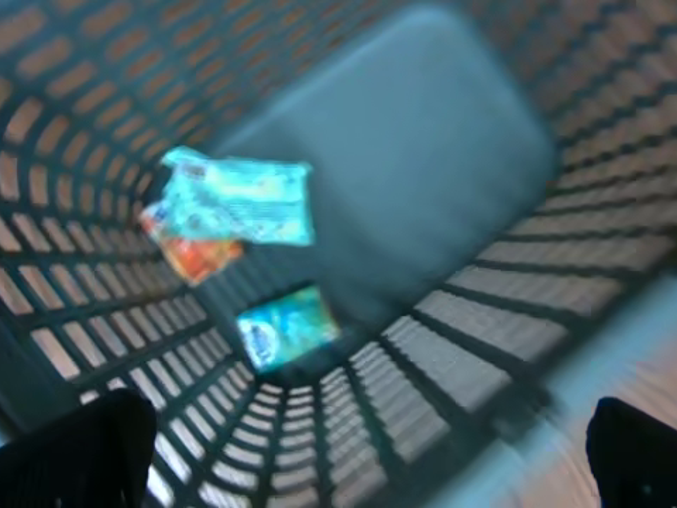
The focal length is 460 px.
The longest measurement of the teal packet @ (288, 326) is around 76 mm.
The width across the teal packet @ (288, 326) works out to 51 mm.
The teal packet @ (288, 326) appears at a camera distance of 382 mm.
